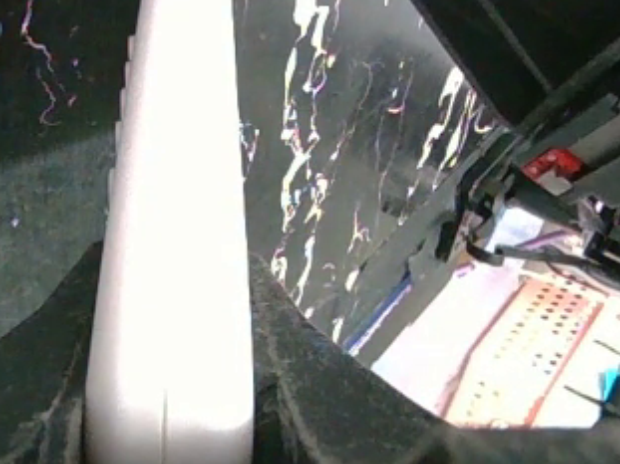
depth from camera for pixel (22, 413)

Approximately 7.7 cm

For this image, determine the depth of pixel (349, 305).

Approximately 44.9 cm

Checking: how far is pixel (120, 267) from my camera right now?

Approximately 9.3 cm

